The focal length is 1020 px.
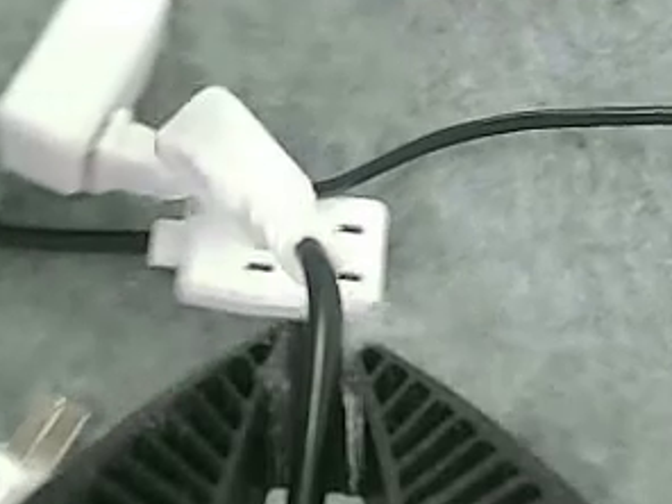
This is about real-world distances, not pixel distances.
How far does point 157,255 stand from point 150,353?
0.024 meters

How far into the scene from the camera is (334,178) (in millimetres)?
272

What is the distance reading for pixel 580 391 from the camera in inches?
11.42

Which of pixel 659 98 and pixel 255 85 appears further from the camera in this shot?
pixel 659 98

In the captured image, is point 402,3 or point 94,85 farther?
point 402,3

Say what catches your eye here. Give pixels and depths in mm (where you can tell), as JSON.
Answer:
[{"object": "white plug", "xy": [225, 160]}, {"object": "loose plug", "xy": [12, 473], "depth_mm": 223}]

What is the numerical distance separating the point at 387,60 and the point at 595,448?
0.124 metres

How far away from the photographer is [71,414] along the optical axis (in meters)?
0.241

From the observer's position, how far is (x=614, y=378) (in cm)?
29.4

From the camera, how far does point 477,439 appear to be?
11.4cm

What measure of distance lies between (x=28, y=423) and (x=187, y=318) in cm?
4.6

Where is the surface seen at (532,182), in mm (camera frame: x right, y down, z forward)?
(57, -20, 294)

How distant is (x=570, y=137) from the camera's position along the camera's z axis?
300 millimetres

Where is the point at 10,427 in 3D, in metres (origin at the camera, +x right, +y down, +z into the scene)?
(-0.075, 0.040, 0.244)

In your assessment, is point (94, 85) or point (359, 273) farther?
point (359, 273)

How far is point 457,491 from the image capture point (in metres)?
0.106

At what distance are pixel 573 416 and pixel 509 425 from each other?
20mm

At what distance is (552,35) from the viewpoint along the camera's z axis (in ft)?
0.993
